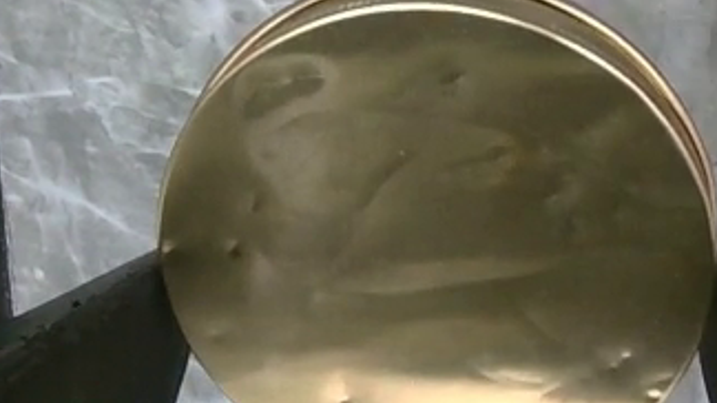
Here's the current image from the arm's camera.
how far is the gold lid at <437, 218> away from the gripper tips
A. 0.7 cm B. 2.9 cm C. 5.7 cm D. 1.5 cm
B
